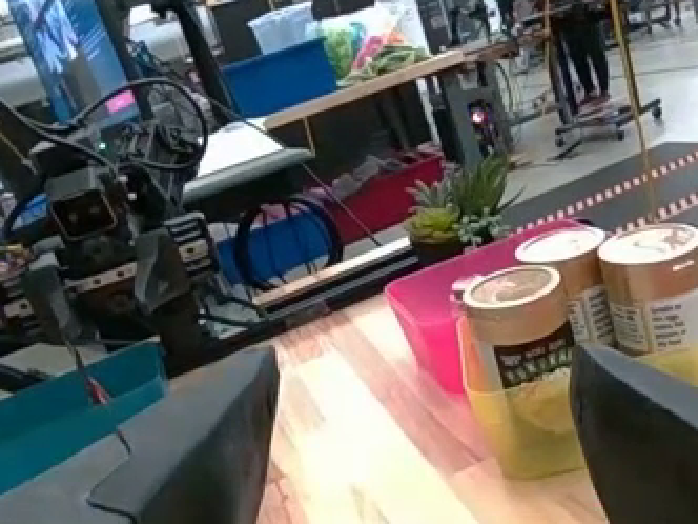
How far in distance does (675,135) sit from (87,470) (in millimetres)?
4732

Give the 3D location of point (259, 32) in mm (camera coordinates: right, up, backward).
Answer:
(-351, 906, -2693)

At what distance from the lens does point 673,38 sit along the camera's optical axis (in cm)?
614.7

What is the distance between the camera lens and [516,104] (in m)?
5.978

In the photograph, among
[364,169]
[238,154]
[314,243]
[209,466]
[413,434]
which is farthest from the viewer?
[364,169]

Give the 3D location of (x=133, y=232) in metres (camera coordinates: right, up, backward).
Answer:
(-0.191, 0.026, -0.611)

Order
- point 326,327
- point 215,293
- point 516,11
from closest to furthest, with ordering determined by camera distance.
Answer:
point 326,327 < point 215,293 < point 516,11

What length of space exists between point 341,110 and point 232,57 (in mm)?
570

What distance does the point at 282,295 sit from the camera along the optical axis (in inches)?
34.00

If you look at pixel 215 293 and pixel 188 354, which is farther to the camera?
pixel 215 293

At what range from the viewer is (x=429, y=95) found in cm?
335.2

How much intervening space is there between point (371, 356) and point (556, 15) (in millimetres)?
4605

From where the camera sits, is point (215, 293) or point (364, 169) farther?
point (364, 169)

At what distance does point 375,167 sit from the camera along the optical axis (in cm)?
313.7

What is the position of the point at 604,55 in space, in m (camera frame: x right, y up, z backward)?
(1.886, 1.520, -4.964)

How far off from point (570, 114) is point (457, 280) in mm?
5118

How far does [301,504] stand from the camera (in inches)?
18.28

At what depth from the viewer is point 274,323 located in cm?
79.0

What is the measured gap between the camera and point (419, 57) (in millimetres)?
2935

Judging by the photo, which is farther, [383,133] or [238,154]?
[383,133]

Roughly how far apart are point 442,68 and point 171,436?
2858 mm

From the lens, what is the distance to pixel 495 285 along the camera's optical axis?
420 millimetres

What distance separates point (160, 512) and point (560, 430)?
1.191ft
